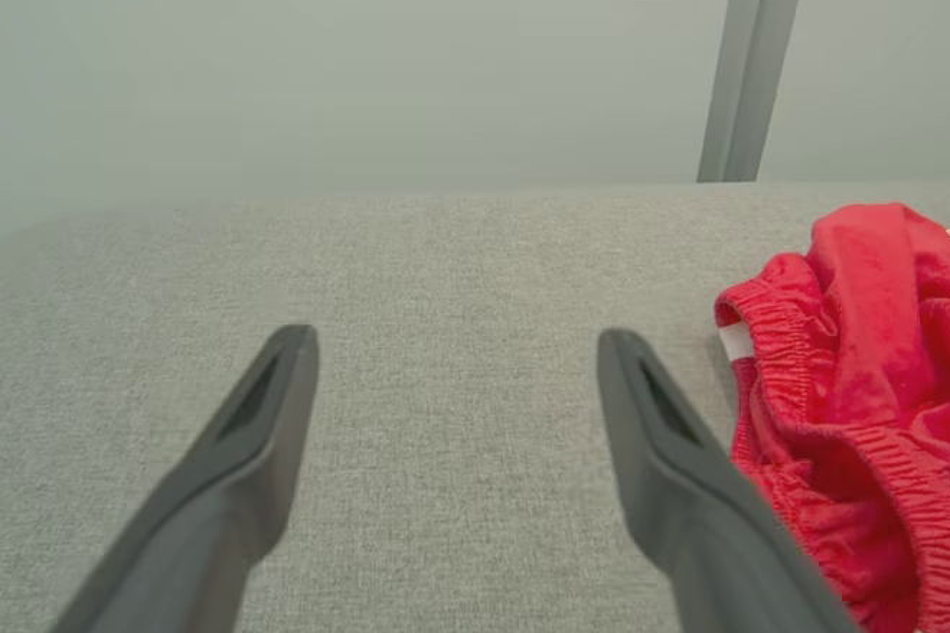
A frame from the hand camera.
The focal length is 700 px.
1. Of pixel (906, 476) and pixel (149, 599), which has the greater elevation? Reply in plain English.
Of pixel (906, 476) and pixel (149, 599), pixel (149, 599) is higher.
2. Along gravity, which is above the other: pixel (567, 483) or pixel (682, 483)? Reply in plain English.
The one that's higher is pixel (682, 483).
